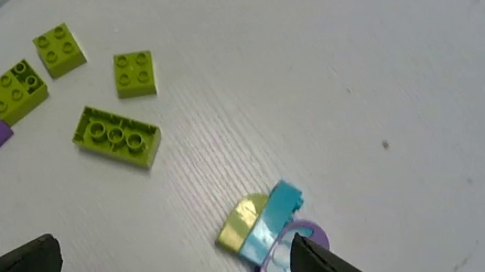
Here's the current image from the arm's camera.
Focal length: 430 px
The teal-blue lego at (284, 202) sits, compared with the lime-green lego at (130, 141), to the right in the photo.
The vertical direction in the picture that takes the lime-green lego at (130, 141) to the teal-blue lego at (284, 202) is down.
